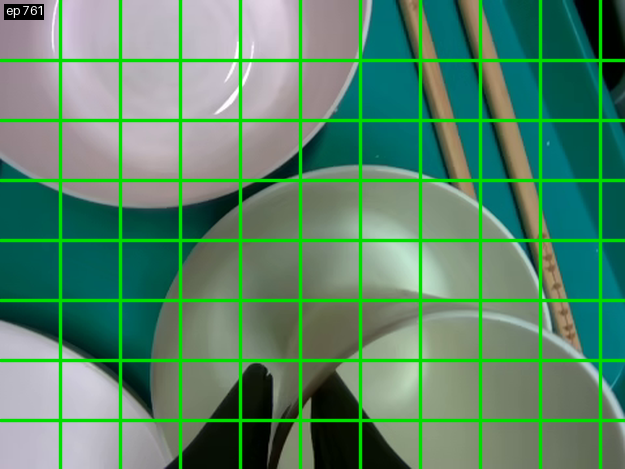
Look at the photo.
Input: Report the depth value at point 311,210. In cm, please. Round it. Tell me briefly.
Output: Somewhere near 15 cm.
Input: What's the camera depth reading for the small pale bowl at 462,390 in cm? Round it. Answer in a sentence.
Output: I'd say 14 cm.
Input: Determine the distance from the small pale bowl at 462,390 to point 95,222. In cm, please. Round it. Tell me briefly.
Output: Roughly 15 cm in a straight line.
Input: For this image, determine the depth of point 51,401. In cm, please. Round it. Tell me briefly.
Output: About 15 cm.
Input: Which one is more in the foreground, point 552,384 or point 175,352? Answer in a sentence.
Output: Point 552,384 is closest.
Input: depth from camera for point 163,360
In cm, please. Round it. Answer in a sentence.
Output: The camera is 14 cm from point 163,360.
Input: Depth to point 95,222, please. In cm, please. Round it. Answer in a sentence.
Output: The camera is 16 cm from point 95,222.
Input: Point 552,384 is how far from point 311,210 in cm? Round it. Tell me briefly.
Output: About 9 cm apart.
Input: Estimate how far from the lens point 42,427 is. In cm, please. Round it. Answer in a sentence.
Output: Its depth is about 15 cm.
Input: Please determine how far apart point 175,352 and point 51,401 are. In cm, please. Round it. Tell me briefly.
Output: About 6 cm.
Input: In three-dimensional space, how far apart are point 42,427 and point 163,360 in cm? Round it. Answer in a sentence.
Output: That's roughly 6 cm.
